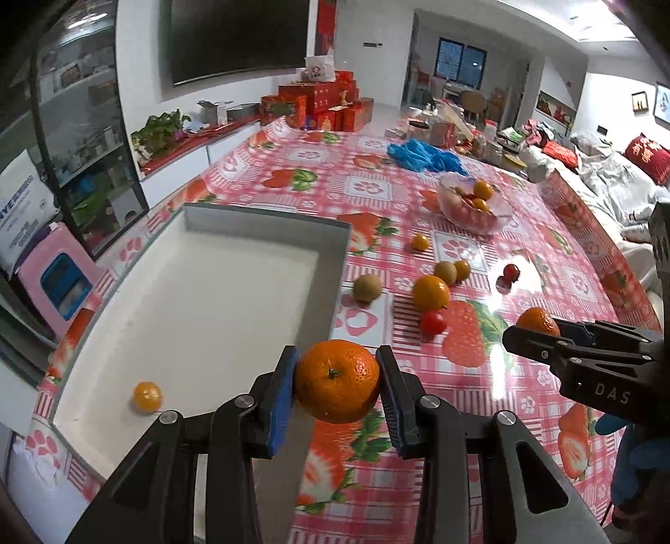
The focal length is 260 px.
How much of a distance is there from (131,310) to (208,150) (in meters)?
1.696

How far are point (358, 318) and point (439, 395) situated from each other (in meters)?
0.097

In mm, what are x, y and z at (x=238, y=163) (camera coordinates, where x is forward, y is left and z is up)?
(408, 179, 223)

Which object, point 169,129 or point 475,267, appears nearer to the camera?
point 475,267

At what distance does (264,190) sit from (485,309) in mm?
345

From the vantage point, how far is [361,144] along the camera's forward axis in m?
0.547

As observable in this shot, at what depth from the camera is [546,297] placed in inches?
10.34

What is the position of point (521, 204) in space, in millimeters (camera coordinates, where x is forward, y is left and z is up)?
(445, -406, 180)

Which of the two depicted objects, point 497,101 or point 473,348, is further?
point 497,101

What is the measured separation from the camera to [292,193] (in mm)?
365

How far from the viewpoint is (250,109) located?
1.654 metres

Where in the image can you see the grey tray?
(331,293)

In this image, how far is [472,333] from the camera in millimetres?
225

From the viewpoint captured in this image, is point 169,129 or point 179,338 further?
point 169,129

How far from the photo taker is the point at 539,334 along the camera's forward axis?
122mm

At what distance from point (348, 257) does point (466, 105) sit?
527.0cm

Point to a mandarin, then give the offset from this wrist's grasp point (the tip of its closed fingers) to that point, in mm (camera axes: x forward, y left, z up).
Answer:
(336, 381), offset (-36, 0, -2)

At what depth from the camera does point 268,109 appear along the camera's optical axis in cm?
167.8

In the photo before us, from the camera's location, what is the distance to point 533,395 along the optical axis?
0.583 ft
